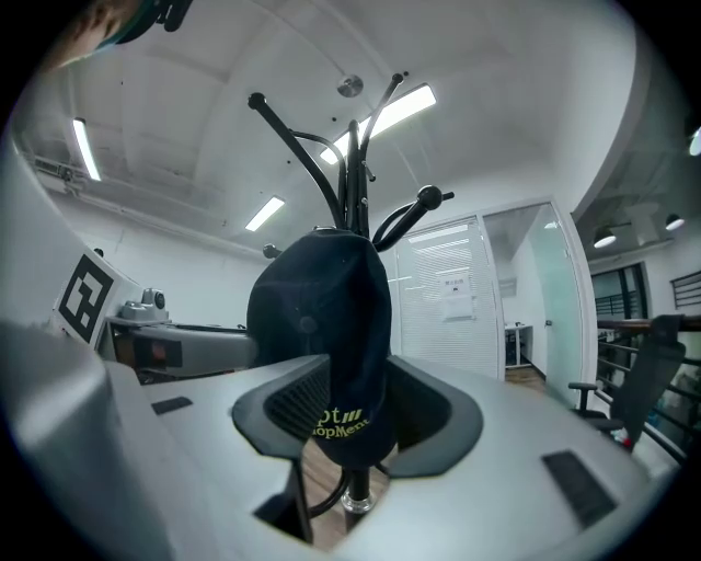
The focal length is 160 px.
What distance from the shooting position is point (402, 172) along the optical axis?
2.100 meters

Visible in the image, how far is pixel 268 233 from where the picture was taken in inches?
154.10

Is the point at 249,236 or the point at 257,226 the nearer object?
the point at 257,226

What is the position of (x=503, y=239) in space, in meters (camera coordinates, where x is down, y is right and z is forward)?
(-0.432, 1.719, 1.496)

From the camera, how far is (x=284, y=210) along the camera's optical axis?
3.381m

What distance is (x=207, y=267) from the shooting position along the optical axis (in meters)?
2.969

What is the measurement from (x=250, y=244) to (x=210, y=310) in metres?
1.757

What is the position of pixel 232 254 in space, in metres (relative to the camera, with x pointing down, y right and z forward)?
(-0.533, -2.902, 3.440)

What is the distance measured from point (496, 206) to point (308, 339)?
7.491 ft

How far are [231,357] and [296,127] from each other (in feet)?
9.207

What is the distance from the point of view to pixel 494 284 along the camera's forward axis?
137.0 centimetres

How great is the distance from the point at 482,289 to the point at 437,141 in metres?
1.890

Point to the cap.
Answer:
[323,319]

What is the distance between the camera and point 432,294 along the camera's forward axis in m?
1.765

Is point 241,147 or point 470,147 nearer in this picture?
point 470,147

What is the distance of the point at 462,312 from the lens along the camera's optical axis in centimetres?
151.8

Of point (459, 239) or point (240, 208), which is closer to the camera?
point (459, 239)

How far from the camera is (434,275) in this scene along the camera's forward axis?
1.786 metres
